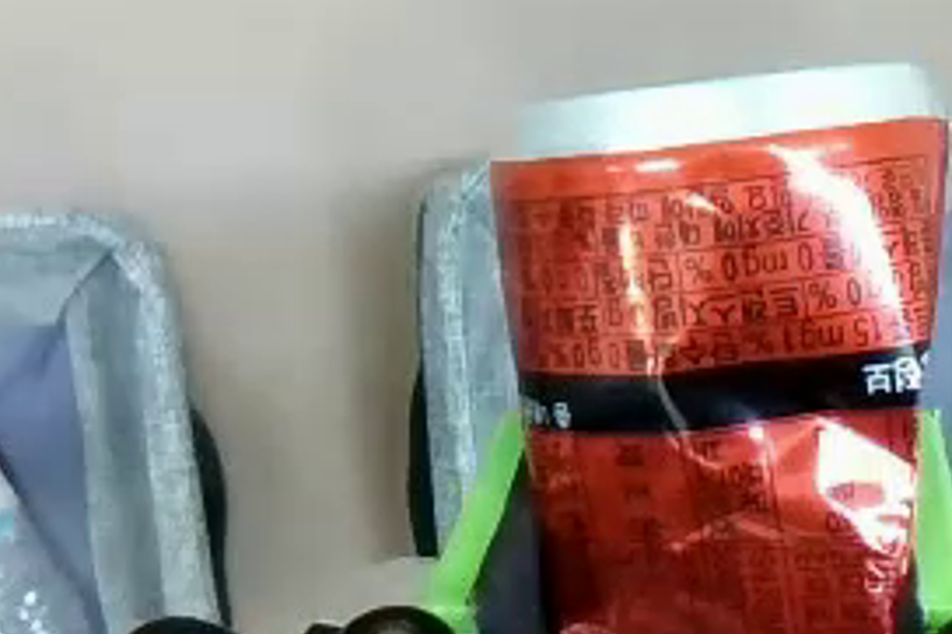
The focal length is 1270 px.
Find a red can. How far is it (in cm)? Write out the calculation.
Location: (726, 513)
Edge pixels: (544, 551), (916, 506)
Span in the image = sqrt((916 - 544)^2 + (551 - 506)^2) = 375 px
Real span: about 3.8 cm
Depth = focal length * real span / span in the image = 1270 * 3.8 / 375 = 12.9 cm
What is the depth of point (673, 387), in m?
0.12
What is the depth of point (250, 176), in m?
0.45
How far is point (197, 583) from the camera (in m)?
0.36
